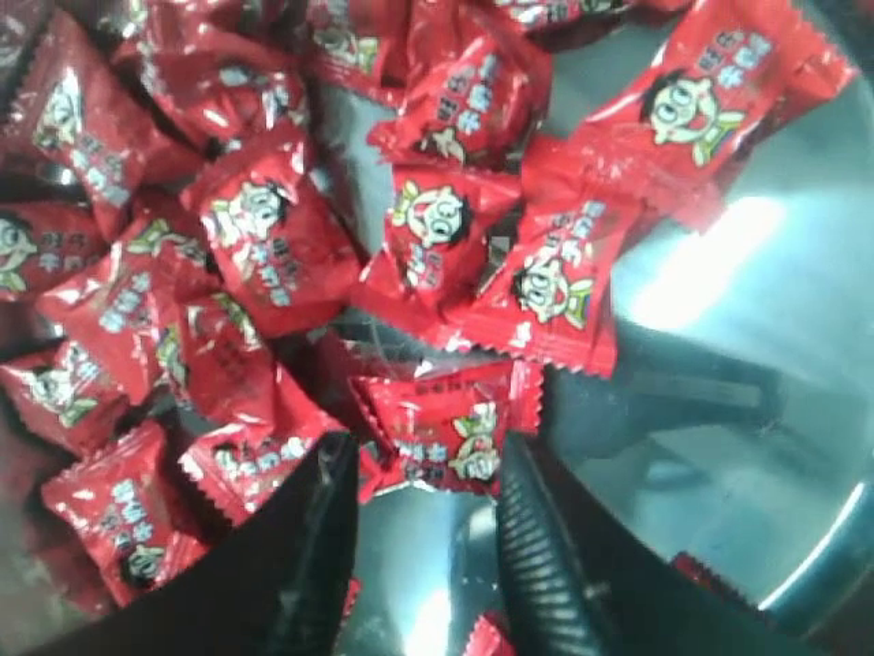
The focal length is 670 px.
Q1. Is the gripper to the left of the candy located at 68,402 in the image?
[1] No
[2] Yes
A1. 1

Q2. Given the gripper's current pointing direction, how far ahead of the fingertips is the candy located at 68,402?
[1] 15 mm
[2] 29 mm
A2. 2

